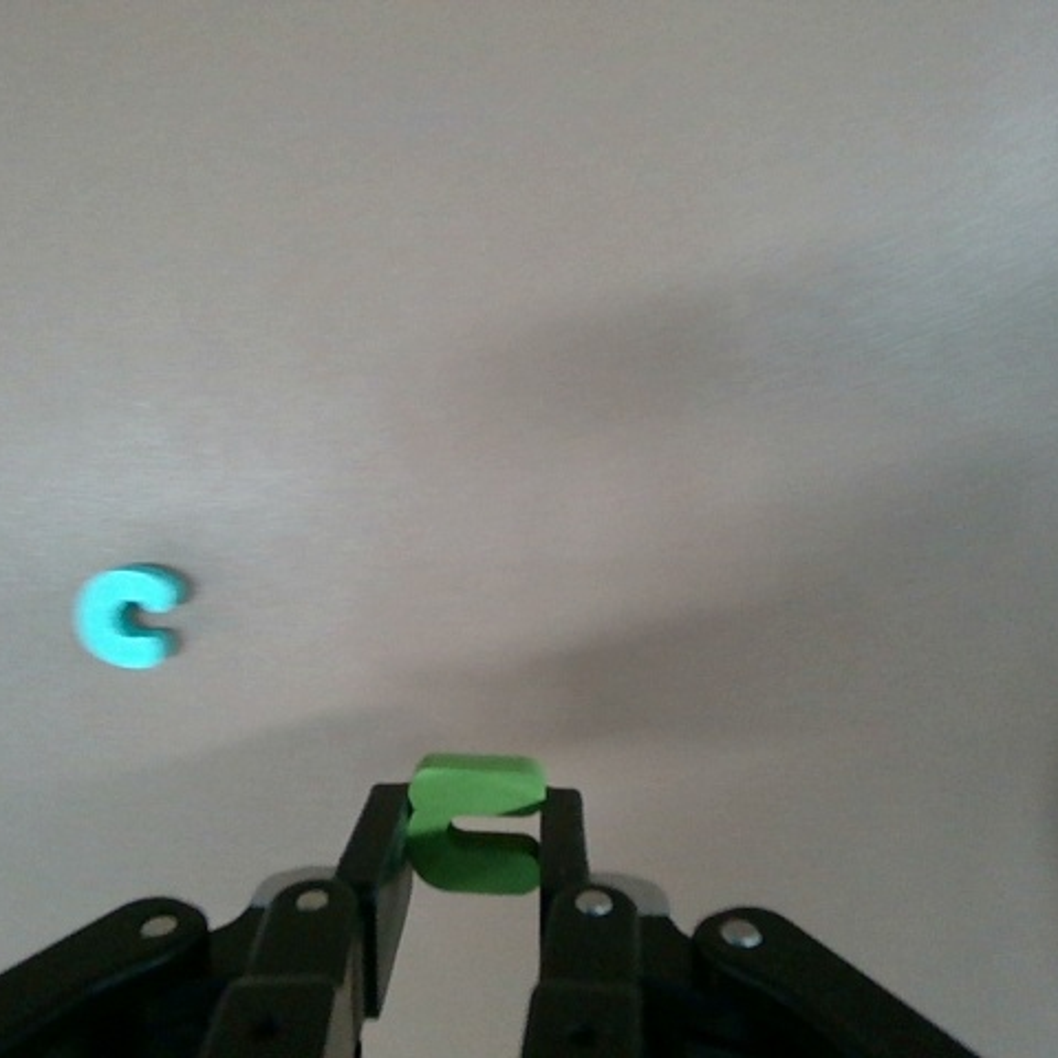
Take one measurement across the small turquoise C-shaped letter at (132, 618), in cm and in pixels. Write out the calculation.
Physical size ≈ 2.6 cm
Edges: (132, 565), (132, 668)
Size in pixels = 668 − 565 = 103 px
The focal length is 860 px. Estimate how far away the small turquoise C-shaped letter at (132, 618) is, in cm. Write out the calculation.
Distance = focal length × physical size / size in pixels = 860 × 2.6 / 103 = 21.7 cm
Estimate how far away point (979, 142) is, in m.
0.200
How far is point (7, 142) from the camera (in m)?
0.199
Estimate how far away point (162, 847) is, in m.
0.221
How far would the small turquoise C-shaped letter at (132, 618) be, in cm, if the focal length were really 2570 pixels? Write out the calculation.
Distance = focal length × physical size / size in pixels = 2570 × 2.6 / 103 = 64.9 cm
